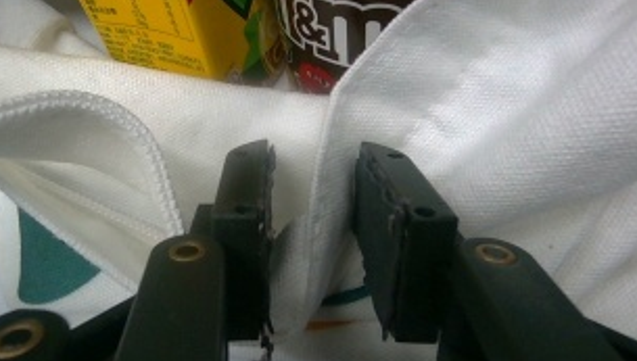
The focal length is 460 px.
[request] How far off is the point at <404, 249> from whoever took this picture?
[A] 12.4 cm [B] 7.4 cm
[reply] B
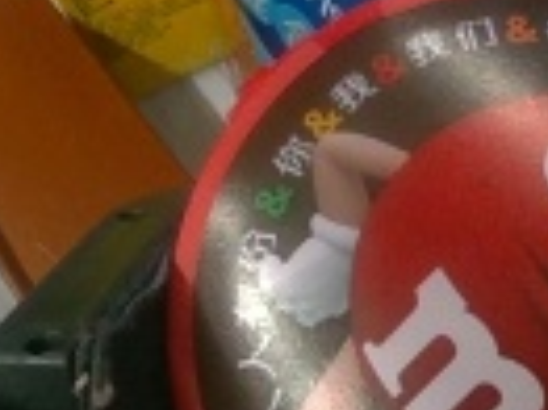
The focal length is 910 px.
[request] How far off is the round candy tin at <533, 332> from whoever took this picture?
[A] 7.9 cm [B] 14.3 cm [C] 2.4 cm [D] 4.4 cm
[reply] A
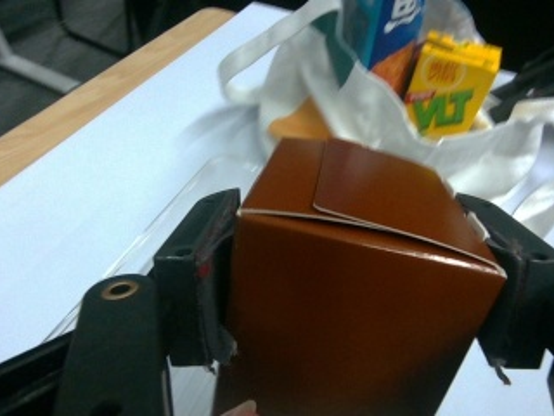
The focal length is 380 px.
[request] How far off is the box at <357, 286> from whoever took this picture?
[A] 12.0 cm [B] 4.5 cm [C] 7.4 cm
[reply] C
